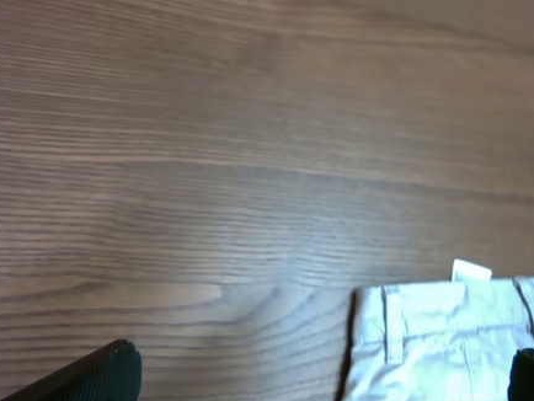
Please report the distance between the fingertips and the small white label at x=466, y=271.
around 27.0 cm
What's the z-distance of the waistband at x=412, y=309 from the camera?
around 31.7 cm
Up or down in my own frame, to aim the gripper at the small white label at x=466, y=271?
down
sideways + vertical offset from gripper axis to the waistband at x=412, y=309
right by 6.8 cm, down by 12.9 cm
